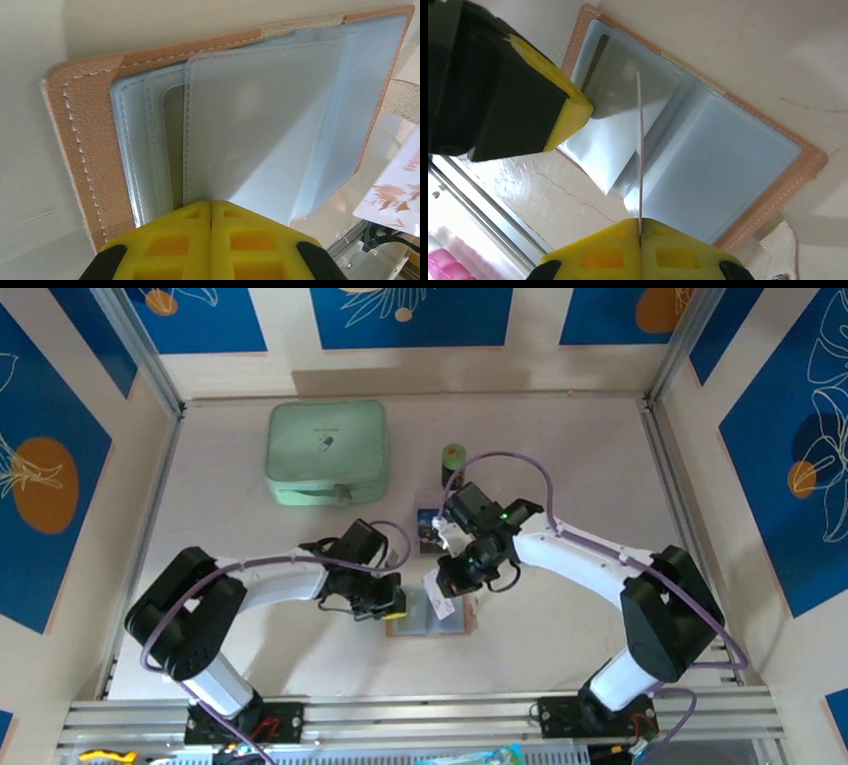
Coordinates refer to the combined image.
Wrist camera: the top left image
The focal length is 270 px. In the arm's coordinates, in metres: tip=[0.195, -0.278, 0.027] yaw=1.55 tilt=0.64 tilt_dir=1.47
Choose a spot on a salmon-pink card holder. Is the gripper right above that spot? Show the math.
Salmon-pink card holder: at (81, 127)
Spot straight below the gripper: (194, 196)
Error right in the image ≈ -0.031 m
Error up in the image ≈ 0.044 m
Image right, in the arm's axes = (cos(yaw), sin(yaw)) = (cos(1.55), sin(1.55)) = (0.021, 1.000)
Image up, in the arm's axes = (-sin(yaw), cos(yaw)) = (-1.000, 0.021)
Move = error right · image right + error up · image up = -0.031 · (0.021, 1.000) + 0.044 · (-1.000, 0.021) = (-0.045, -0.030) m
New position = tip + move = (0.195, -0.278) + (-0.045, -0.030) = (0.150, -0.308) m
Distance to move = √((-0.045)² + (-0.030)²) = 0.054 m
Lined up (within 0.02 m)? 0.054 ≥ 0.02, so no
